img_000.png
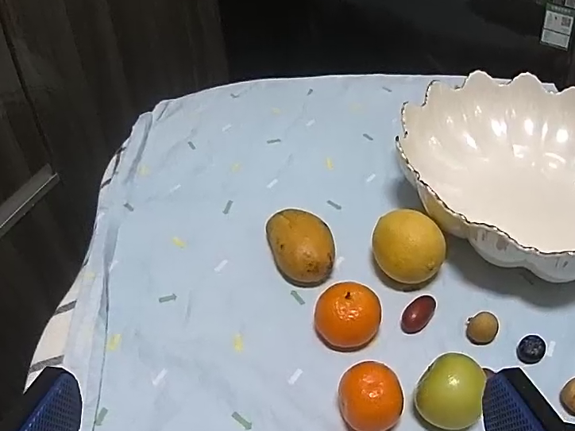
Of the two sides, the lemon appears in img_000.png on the right.
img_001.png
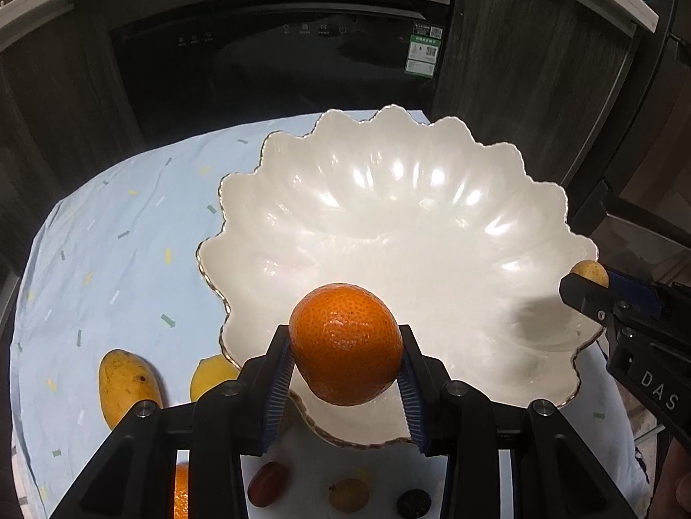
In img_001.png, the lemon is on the left.
